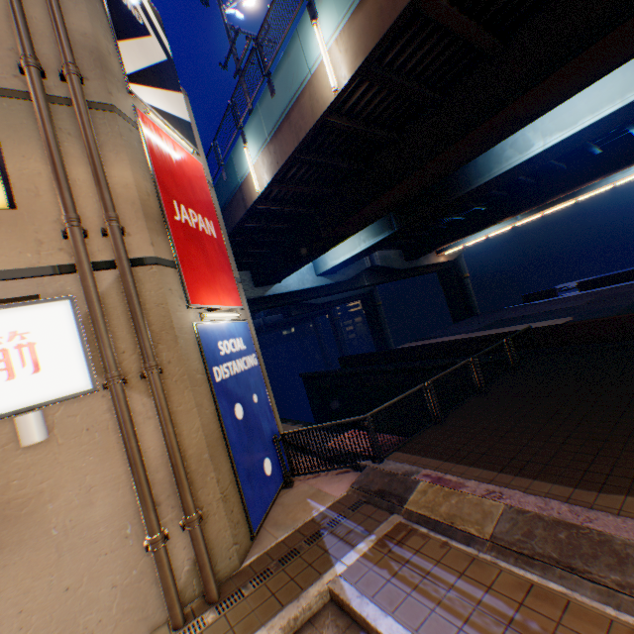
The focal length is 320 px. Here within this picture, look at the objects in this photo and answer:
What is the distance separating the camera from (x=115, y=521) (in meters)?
4.82

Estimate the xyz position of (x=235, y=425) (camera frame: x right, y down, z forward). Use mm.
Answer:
(-1733, 2300, 6723)

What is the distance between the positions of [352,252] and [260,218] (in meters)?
8.14

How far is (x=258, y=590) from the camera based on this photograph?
16.3 ft

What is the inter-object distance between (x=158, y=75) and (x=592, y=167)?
23.9 m

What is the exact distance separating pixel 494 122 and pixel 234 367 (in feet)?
31.7

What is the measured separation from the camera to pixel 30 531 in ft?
14.2

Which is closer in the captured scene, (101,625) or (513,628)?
(513,628)

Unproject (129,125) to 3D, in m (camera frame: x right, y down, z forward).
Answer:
(-3.72, -3.80, 6.28)

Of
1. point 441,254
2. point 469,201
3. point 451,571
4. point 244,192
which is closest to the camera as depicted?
point 451,571

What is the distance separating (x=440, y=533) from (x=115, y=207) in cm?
757

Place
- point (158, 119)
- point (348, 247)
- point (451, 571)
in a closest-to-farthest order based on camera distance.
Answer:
point (451, 571) → point (158, 119) → point (348, 247)

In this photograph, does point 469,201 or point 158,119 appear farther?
point 469,201

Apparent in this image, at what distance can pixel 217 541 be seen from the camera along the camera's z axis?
552 cm

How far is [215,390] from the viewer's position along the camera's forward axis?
6379 mm

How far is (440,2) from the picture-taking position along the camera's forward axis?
6.40m

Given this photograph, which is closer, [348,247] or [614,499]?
[614,499]

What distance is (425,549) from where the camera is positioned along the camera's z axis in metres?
4.83

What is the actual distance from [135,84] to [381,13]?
5.48 metres

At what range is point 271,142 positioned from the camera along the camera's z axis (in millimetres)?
10938

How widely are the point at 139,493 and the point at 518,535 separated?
18.1 feet

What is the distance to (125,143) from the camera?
19.6ft

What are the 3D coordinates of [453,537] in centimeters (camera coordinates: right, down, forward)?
(211, 341, 491)
